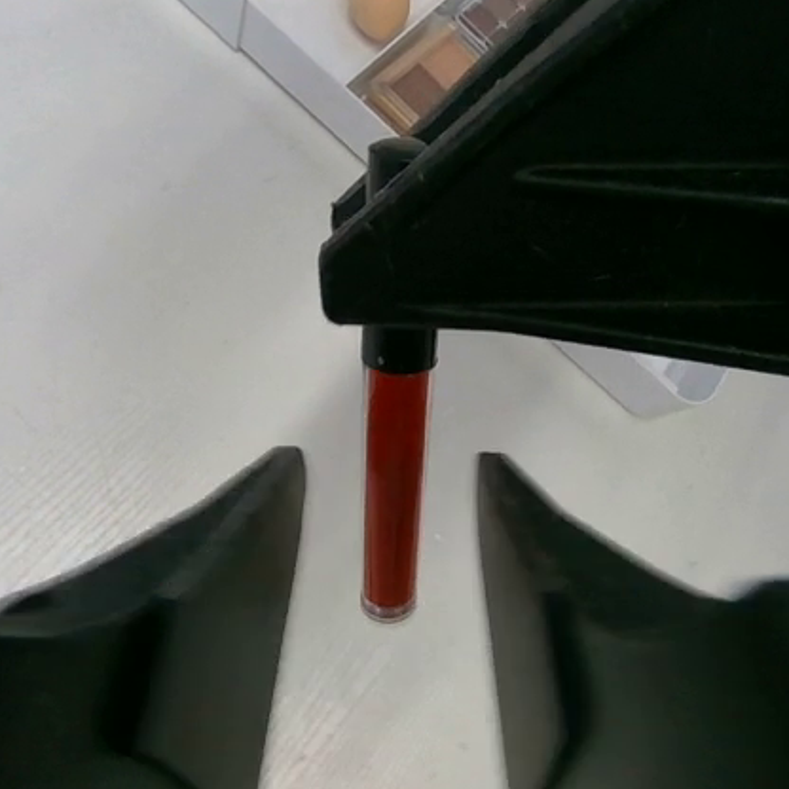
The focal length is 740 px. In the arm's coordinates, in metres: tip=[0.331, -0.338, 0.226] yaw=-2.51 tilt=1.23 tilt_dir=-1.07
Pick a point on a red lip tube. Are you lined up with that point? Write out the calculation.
Red lip tube: at (395, 503)
Going straight down, the gripper lands at: (390, 465)
Error right in the picture ~ -0.001 m
Error up in the picture ~ -0.009 m
Picture right, in the arm's axes = (cos(yaw), sin(yaw)) = (cos(-2.51), sin(-2.51)) = (-0.807, -0.590)
Picture up, in the arm's axes = (-sin(yaw), cos(yaw)) = (0.590, -0.807)
Move = error right * picture right + error up * picture up = -0.001 * (-0.807, -0.590) + (-0.009) * (0.590, -0.807) = (-0.005, 0.008) m
Target = tip + move = (0.331, -0.338) + (-0.005, 0.008) = (0.326, -0.330) m
Length of the move = sqrt((-0.005)**2 + 0.008**2) = 0.009 m
Lined up (within 0.02 m)? 0.009 < 0.02, so yes
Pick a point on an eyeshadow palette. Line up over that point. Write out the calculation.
Eyeshadow palette: at (473, 38)
Going straight down, the gripper lands at: (390, 465)
Error right in the picture ~ 0.101 m
Error up in the picture ~ 0.292 m
Picture right, in the arm's axes = (cos(yaw), sin(yaw)) = (cos(-2.51), sin(-2.51)) = (-0.807, -0.590)
Picture up, in the arm's axes = (-sin(yaw), cos(yaw)) = (0.590, -0.807)
Move = error right * picture right + error up * picture up = 0.101 * (-0.807, -0.590) + 0.292 * (0.590, -0.807) = (0.091, -0.295) m
Target = tip + move = (0.331, -0.338) + (0.091, -0.295) = (0.422, -0.633) m
Length of the move = sqrt(0.091**2 + (-0.295)**2) = 0.309 m
Already lined up (within 0.02 m)? 0.309 >= 0.02, so no
